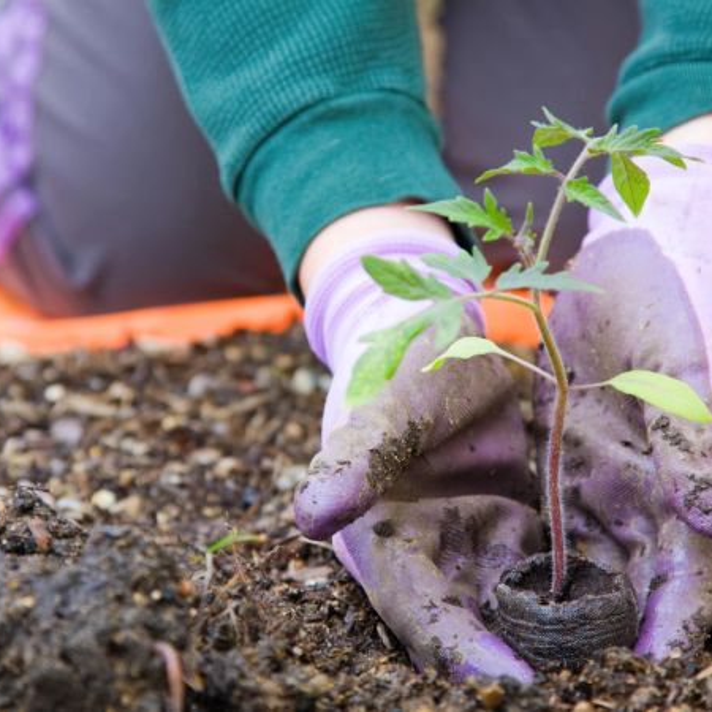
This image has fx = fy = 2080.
Along the camera's viewing axis, the glove cuff seen at column 709, row 204 is 809mm out.
The distance between the lens and the biodegradable pot seen at column 567, row 616 is 706mm.
The real width of the biodegradable pot seen at column 567, row 616 is roughly 49mm.
Looking through the camera, the gardening glove seen at column 692, row 340 is about 747mm away.
